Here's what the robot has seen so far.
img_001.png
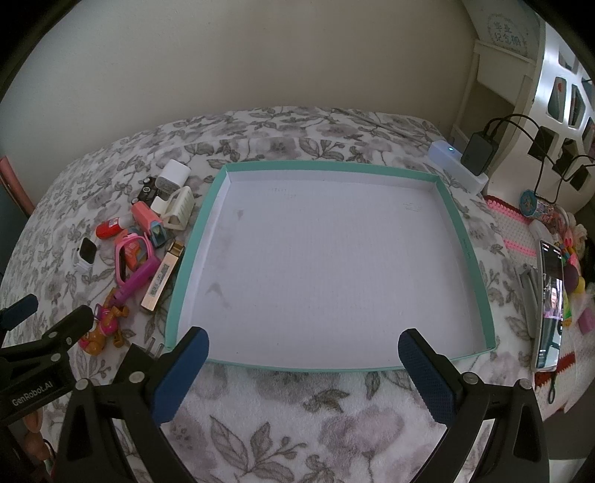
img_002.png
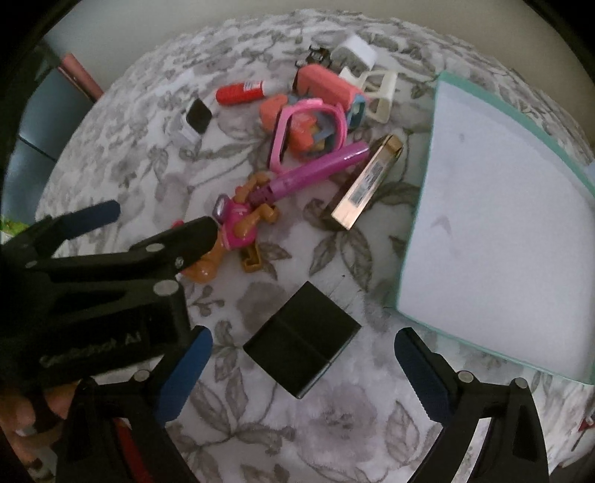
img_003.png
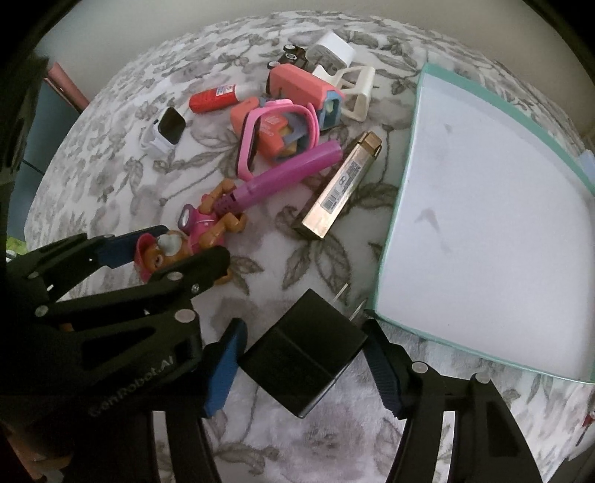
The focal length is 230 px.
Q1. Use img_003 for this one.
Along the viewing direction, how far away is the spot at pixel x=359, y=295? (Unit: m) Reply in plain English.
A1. About 0.125 m from the camera.

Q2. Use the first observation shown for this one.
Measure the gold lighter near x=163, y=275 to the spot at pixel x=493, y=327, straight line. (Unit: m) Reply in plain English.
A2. Close to 0.334 m.

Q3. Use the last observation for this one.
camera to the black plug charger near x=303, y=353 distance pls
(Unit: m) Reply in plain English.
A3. Depth: 0.094 m.

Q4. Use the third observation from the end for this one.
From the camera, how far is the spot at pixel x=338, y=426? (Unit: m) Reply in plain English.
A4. Roughly 0.146 m.

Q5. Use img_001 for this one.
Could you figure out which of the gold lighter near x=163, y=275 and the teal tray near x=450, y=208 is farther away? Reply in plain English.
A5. My answer is the teal tray.

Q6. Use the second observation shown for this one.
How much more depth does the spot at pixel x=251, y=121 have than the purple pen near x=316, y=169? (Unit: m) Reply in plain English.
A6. 0.049 m more distance.

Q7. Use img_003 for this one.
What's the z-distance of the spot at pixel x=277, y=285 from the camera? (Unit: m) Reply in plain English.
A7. Close to 0.133 m.

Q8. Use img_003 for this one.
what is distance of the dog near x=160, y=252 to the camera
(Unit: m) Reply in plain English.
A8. Its depth is about 0.114 m.

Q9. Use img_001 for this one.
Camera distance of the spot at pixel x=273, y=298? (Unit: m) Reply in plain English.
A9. Roughly 0.204 m from the viewpoint.

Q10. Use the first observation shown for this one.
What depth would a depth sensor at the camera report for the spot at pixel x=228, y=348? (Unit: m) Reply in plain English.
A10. Roughly 0.182 m from the viewpoint.

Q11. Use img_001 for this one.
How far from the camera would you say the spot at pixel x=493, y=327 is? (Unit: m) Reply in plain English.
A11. I'd estimate 0.159 m.

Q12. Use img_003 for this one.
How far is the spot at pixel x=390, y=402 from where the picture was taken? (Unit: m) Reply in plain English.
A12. Maybe 0.069 m.

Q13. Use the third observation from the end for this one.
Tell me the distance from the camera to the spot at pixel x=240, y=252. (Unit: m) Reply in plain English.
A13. Somewhere near 0.230 m.

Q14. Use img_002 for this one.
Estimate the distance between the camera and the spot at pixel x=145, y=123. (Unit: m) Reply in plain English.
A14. Close to 0.214 m.

